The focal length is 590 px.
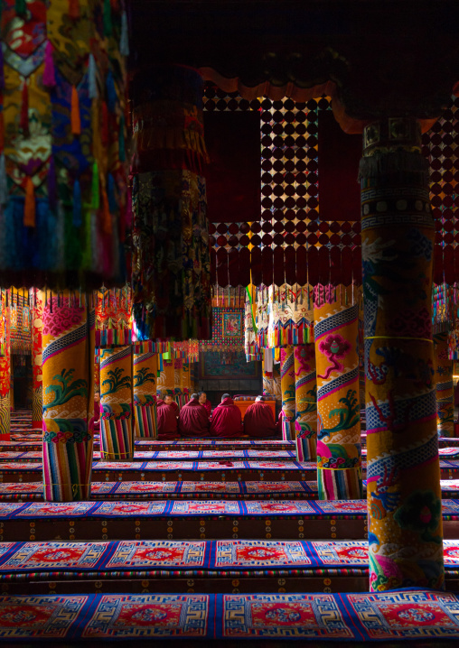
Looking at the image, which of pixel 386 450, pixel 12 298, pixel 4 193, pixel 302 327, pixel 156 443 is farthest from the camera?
pixel 156 443

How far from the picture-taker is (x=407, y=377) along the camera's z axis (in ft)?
9.32

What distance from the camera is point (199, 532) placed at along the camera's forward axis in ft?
16.3

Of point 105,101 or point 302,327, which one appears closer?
point 105,101

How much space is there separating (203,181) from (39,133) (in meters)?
1.75

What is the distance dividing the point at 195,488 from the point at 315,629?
161 inches

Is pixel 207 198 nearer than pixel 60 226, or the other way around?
pixel 60 226

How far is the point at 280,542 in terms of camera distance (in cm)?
455

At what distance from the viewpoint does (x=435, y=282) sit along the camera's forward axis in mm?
3271

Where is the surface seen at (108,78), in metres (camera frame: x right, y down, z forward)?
(-0.26, -0.53, 1.27)

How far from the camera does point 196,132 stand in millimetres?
2734

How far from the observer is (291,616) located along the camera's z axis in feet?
8.79

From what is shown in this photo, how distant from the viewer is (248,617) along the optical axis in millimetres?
2660

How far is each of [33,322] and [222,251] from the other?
10.0m

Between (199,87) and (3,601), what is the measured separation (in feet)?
8.81

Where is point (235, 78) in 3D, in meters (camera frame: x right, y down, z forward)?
(0.03, -1.17, 2.84)

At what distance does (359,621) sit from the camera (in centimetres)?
256

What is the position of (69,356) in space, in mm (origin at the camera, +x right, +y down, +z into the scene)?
(-1574, 324, 5820)

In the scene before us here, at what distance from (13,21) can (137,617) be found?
7.96ft

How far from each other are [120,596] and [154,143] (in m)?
2.23

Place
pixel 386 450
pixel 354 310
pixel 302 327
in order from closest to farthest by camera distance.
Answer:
pixel 386 450
pixel 354 310
pixel 302 327

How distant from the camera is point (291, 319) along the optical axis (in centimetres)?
739

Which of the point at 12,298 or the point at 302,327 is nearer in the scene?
the point at 12,298
